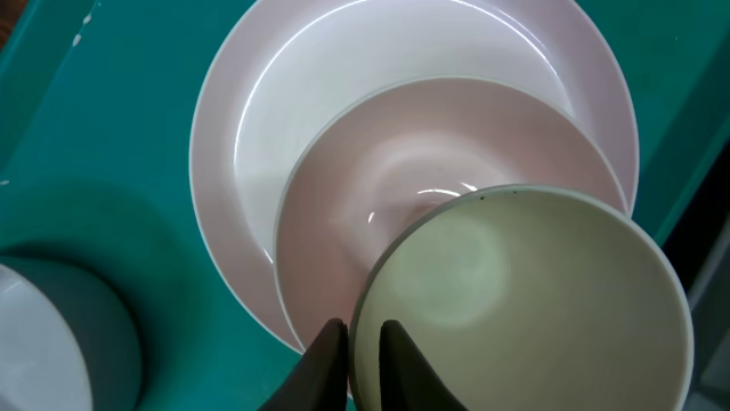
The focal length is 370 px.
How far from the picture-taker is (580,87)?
6.30 inches

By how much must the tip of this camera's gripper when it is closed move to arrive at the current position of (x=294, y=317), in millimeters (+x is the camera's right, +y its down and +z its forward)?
(-23, 4, 31)

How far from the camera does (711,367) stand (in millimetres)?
122

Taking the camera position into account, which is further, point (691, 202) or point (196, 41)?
point (196, 41)

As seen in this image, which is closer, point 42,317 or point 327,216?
point 327,216

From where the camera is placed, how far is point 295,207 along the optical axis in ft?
0.433

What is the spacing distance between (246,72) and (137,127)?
2.61 inches

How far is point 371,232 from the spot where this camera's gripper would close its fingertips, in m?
0.076

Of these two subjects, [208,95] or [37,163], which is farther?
[37,163]

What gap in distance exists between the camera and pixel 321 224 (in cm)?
15.0

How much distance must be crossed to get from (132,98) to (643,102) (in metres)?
0.245

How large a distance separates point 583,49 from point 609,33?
2.8 cm

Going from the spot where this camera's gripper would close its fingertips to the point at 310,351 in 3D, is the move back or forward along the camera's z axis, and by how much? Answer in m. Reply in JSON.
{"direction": "back", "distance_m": 0.020}

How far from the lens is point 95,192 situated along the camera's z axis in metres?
0.186

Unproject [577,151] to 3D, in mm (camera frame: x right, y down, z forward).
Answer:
(75, -18, 128)

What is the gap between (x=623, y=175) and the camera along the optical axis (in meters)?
0.152

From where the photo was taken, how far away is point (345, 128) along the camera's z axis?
13.7 cm

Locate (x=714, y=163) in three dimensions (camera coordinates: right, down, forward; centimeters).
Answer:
(14.7, -1.7, 15.3)

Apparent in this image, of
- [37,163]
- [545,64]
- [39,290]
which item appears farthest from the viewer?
[37,163]

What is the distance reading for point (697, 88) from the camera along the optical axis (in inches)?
6.52

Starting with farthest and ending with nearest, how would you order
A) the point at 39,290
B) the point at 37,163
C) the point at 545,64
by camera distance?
the point at 37,163
the point at 545,64
the point at 39,290

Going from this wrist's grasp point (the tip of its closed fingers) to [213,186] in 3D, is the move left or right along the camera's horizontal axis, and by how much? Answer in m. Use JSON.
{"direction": "left", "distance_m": 0.065}

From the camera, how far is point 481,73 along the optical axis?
0.168 meters

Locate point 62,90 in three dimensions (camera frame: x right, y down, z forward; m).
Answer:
(-0.153, -0.058, 0.187)

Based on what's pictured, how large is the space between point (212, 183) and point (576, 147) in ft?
0.476

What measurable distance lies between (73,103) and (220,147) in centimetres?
9.0

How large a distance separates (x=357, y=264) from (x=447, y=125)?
2.79 inches
